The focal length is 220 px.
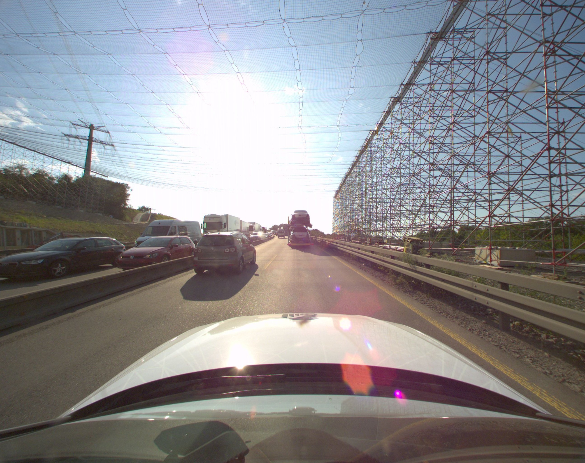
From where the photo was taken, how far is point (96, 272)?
29.8 ft

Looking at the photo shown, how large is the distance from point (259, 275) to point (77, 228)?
299 ft

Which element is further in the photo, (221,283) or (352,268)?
(352,268)

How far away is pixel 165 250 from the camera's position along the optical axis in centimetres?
960

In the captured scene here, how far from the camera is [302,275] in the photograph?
7921 millimetres

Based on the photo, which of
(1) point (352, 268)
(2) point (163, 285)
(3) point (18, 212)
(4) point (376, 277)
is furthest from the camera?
(3) point (18, 212)

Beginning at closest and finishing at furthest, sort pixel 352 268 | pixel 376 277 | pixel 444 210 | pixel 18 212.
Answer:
pixel 376 277
pixel 352 268
pixel 444 210
pixel 18 212

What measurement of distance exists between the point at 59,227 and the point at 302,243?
262 feet

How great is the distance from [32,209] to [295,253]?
100073 millimetres

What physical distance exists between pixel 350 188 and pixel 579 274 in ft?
147

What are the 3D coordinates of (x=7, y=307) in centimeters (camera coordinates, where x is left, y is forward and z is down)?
(476, 361, 126)

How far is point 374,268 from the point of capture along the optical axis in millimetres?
9078

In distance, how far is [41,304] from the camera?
13.4 ft

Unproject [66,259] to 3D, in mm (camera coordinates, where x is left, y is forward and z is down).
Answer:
(8598, 8161, 1079)

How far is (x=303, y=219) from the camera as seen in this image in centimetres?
2096

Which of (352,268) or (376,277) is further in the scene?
(352,268)

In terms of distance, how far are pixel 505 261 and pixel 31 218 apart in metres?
94.5

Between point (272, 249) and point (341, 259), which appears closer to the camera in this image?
point (341, 259)

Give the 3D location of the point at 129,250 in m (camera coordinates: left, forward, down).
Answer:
(7.04, 9.23, 0.85)

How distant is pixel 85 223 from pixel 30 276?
9609 cm

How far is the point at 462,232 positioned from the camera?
20.9 m

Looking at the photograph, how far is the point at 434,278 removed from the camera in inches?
210

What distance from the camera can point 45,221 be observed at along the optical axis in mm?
62184
